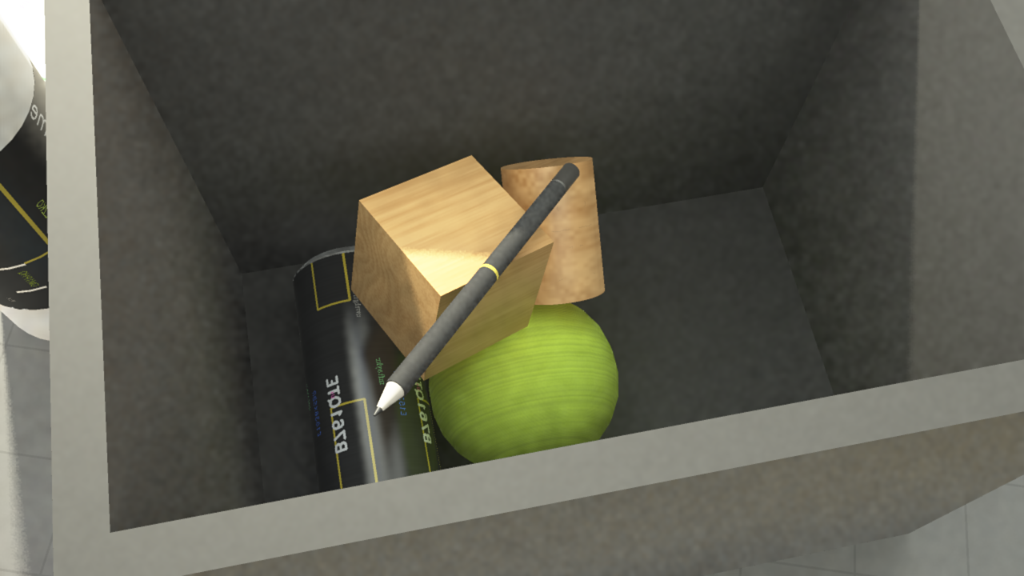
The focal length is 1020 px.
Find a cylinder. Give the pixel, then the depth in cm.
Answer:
(565,226), 40.4 cm

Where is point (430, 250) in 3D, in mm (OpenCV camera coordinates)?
(-29, -13, 364)

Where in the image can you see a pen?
[475, 290]

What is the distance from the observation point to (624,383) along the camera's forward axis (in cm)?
49.3

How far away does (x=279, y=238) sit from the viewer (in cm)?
48.7

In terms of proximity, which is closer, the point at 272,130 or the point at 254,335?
the point at 272,130

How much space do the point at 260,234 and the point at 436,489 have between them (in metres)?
0.260

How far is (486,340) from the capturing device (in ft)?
1.317

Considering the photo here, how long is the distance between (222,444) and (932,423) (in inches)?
10.14

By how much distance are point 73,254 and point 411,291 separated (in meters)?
0.125

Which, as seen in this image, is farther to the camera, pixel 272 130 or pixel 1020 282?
pixel 272 130

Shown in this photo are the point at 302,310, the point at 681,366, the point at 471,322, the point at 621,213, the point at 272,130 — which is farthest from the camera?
the point at 621,213

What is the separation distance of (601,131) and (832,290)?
13.1 cm

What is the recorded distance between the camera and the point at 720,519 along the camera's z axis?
325 millimetres

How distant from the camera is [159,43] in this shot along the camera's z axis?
1.144 feet

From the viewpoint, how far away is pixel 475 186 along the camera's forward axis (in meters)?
0.389

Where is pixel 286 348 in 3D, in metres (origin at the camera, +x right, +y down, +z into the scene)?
(-0.109, 0.029, 0.496)

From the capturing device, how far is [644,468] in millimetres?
255

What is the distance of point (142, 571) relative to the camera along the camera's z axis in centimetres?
24.2
